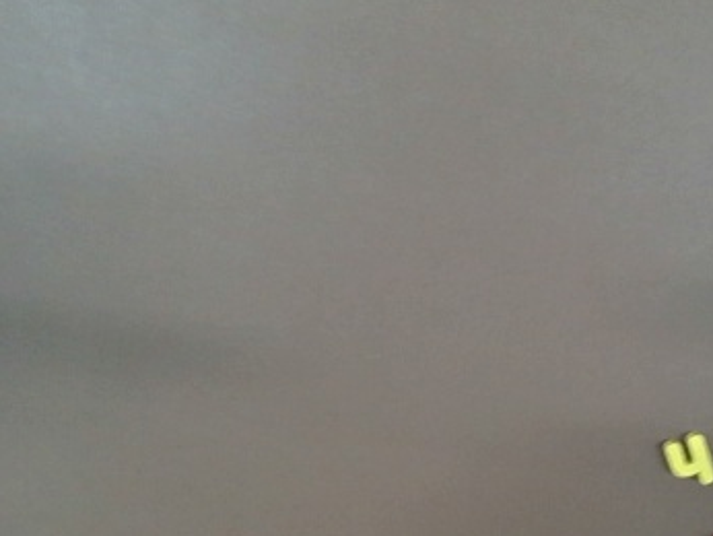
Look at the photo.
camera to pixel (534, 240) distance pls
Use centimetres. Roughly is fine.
46 cm
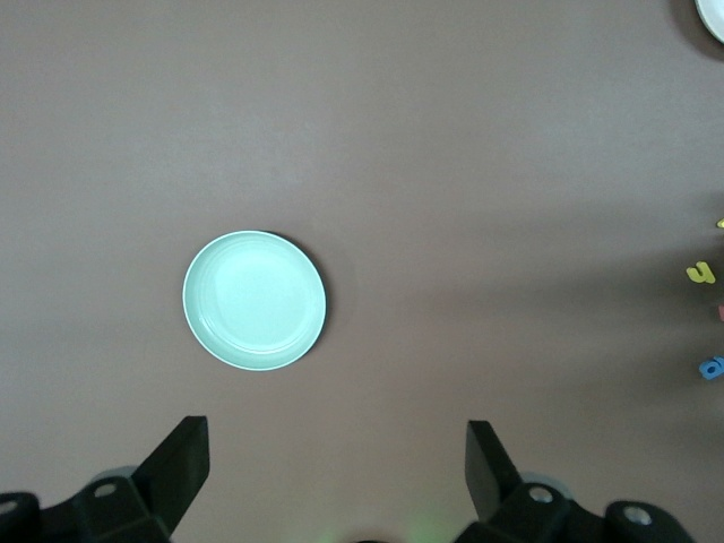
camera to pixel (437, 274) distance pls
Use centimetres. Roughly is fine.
61 cm
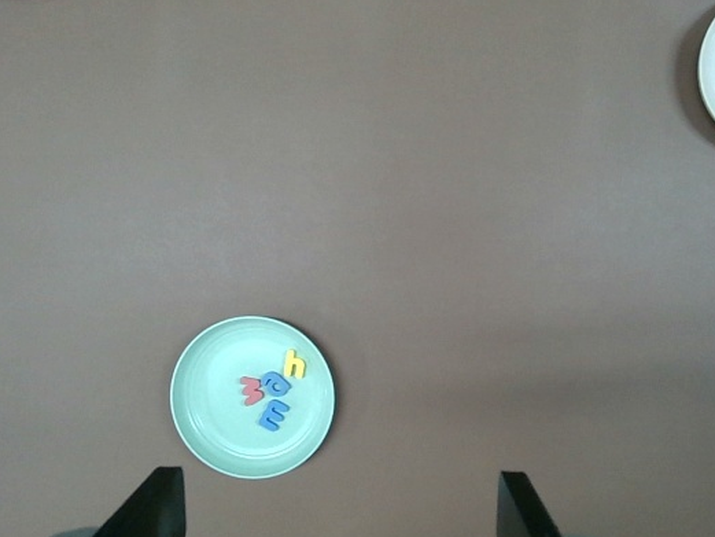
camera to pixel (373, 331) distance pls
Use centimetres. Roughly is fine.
66 cm
